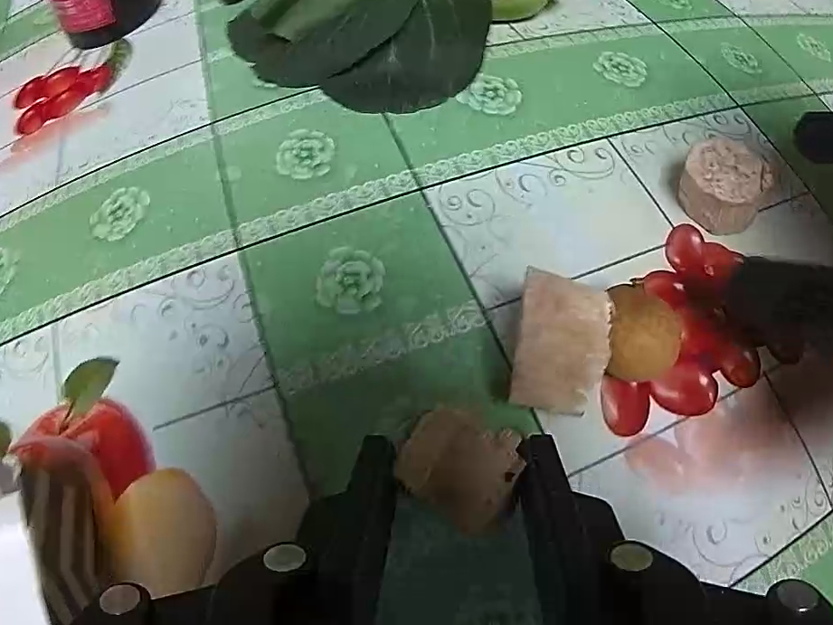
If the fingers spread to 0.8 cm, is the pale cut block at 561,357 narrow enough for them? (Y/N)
N
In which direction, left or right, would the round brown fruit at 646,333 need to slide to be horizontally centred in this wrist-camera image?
Left
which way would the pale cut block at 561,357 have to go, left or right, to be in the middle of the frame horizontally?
Left
